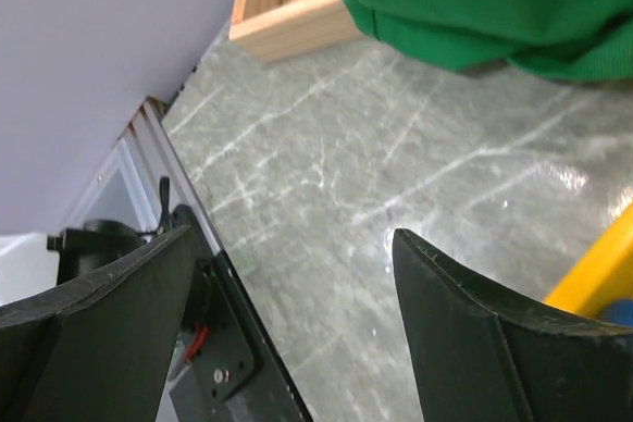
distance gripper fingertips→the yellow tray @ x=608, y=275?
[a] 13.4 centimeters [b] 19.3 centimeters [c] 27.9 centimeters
a
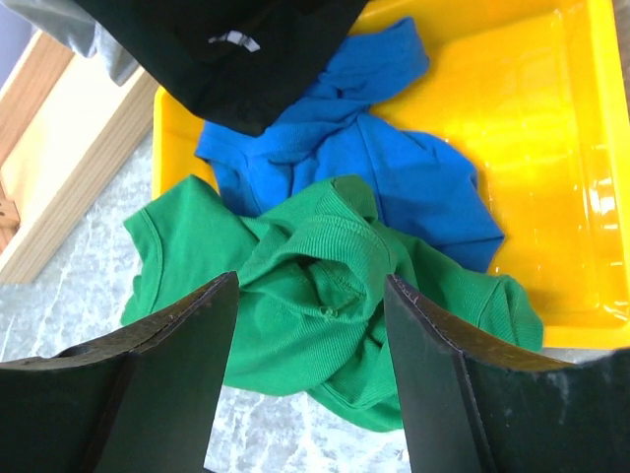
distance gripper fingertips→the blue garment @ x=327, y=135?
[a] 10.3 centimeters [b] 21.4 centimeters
b
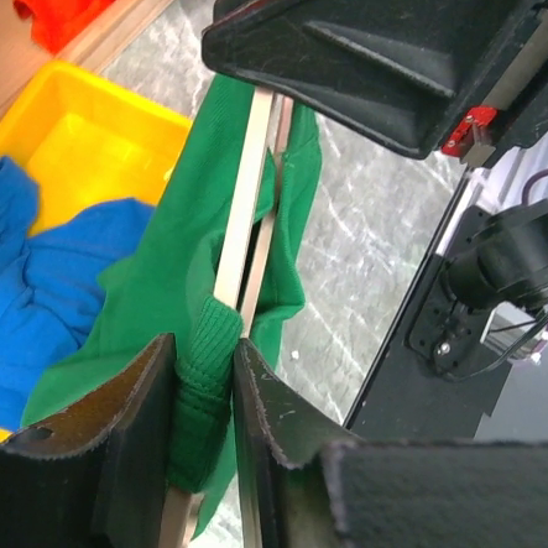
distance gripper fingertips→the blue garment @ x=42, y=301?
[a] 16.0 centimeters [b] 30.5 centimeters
b
